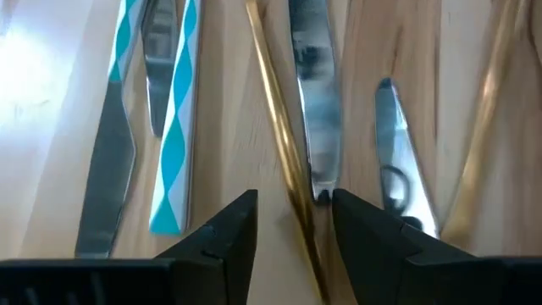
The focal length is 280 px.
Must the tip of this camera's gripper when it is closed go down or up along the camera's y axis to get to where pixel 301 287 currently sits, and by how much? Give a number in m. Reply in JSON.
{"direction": "down", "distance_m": 0.034}

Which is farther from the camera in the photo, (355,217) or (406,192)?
(406,192)

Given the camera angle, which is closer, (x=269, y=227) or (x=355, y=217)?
(x=355, y=217)

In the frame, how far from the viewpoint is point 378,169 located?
0.116m

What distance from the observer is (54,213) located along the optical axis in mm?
125

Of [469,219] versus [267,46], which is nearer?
[469,219]

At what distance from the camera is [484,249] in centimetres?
10.7

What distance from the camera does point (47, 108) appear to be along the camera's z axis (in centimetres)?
13.5

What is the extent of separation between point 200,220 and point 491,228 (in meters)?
0.120

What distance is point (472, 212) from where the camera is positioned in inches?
4.33

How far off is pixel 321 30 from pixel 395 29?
3.5 centimetres

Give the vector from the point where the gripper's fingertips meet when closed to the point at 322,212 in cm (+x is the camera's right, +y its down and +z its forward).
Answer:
(1.0, 0.5, 0.5)

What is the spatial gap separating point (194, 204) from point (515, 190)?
13.4cm

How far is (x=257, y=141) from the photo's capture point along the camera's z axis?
12.3cm

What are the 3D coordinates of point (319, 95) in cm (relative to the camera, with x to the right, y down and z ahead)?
(2.1, -2.7, 12.4)

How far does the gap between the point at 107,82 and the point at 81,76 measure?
1.6cm

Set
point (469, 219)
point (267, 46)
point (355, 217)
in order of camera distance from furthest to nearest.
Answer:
point (267, 46) → point (469, 219) → point (355, 217)

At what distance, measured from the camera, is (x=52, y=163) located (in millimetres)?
130

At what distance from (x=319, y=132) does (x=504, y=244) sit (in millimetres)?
85

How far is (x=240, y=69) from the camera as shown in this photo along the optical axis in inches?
5.13

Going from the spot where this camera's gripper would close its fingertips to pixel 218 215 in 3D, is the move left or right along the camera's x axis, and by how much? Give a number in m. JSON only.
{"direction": "left", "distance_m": 0.026}

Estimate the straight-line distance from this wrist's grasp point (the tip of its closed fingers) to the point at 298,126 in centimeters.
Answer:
3.4

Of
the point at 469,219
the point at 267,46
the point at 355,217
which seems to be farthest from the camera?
the point at 267,46

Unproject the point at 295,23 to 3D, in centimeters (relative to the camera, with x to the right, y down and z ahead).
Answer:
(1.1, -6.3, 13.1)

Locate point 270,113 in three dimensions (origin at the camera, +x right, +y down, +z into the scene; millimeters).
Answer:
(-1, -19, 125)

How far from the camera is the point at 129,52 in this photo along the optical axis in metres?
0.134
